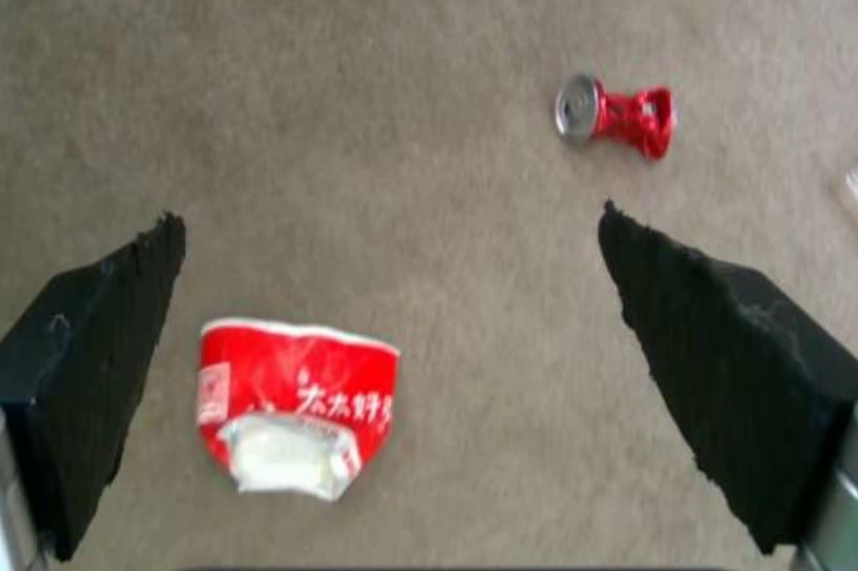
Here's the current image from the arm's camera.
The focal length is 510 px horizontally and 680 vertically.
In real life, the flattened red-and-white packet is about 144 mm long.
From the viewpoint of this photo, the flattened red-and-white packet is 373 mm away.
